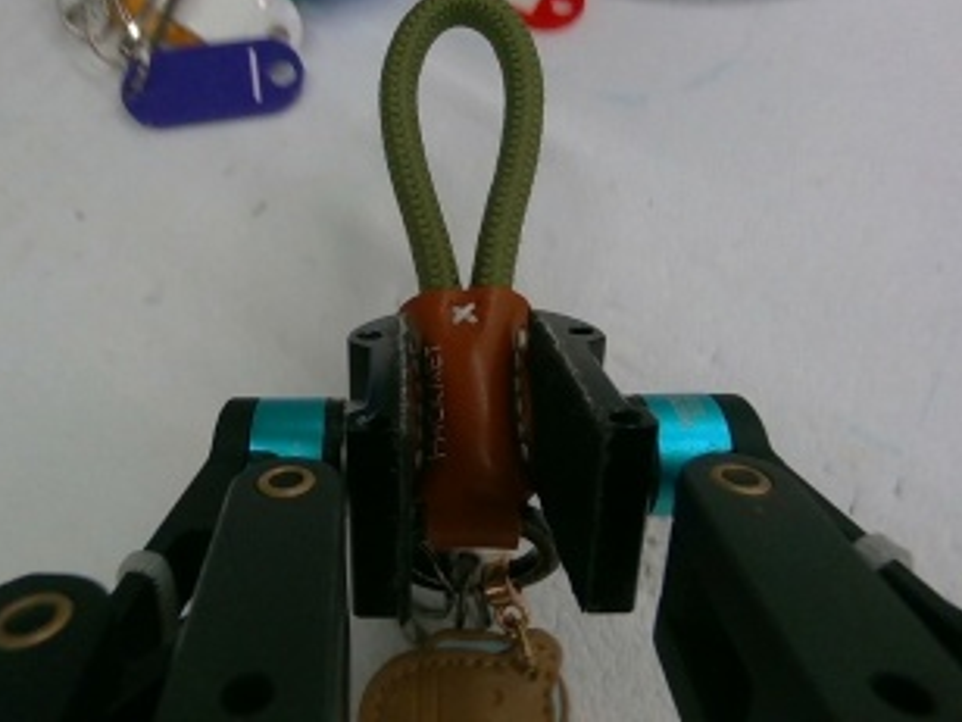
<question>Teleop here, how wide is the blue tag so I can set the jaws?</question>
<answer>about 1.9 cm</answer>
<question>Estimate the physical length of the blue tag from the picture.</question>
<answer>about 4.7 cm</answer>
<question>Depth estimate for the blue tag, please.</question>
<answer>about 17.5 cm</answer>
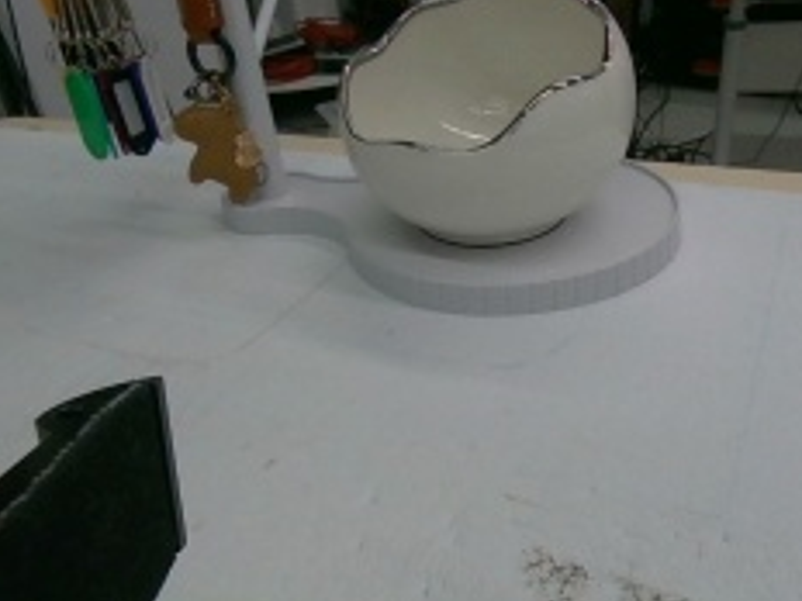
<question>Teleop here, how wide is the egg-shaped white bowl so I can set the jaws?</question>
<answer>about 12.7 cm</answer>
<question>Depth estimate for the egg-shaped white bowl, please.</question>
<answer>about 38.4 cm</answer>
